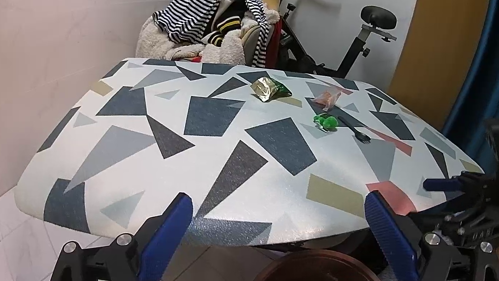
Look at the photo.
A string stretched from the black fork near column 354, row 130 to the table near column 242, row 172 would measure 267mm.
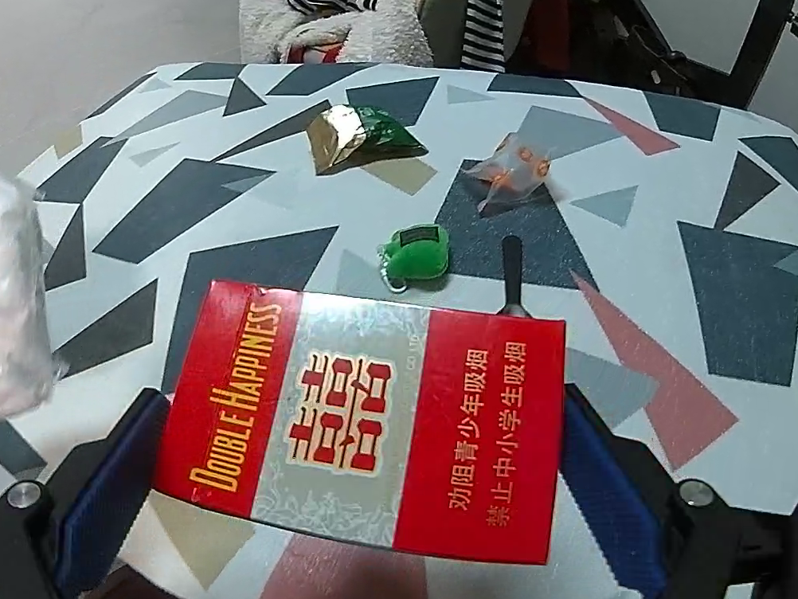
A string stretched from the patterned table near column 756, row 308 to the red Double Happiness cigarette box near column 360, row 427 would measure 291mm.
